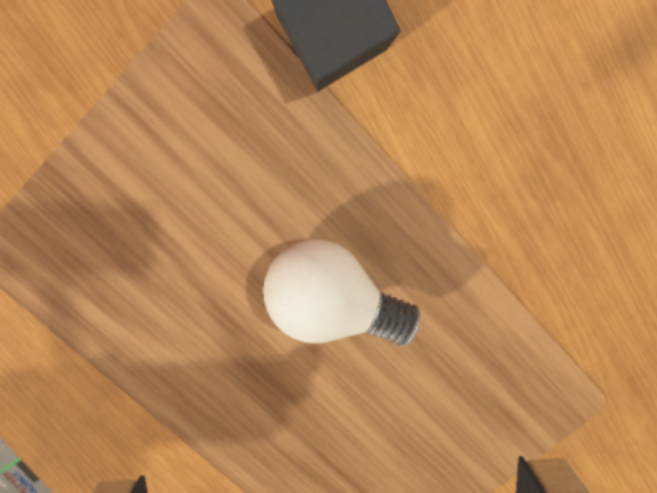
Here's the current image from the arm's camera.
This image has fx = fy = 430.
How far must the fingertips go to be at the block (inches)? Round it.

I estimate 7 inches.

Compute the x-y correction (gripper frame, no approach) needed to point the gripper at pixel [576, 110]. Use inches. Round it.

You'd go 6 inches to the right and 4 inches up.

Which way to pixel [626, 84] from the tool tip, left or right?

Confirmed: right.

